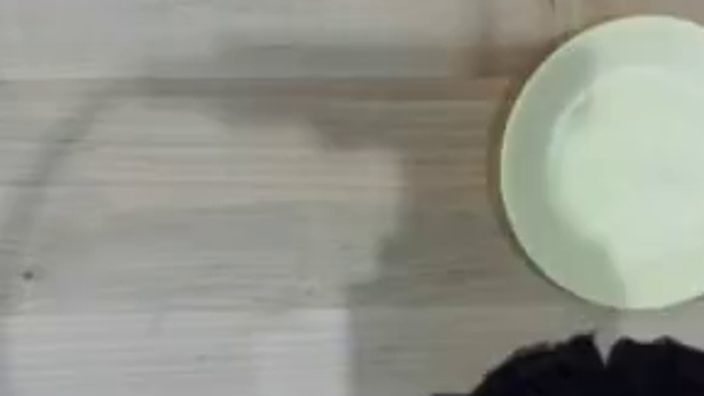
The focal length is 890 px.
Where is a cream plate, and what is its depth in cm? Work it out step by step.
Position in the image: (644, 143)
Endpoints: (642, 18), (642, 306)
Size in pixels = 306 - 18 = 288 px
True size: about 11.4 cm
Depth = focal length * true size / size in pixels = 890 * 11.4 / 288 = 35.2 cm
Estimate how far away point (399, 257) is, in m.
0.36
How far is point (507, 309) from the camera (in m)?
0.36
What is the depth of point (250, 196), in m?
0.35
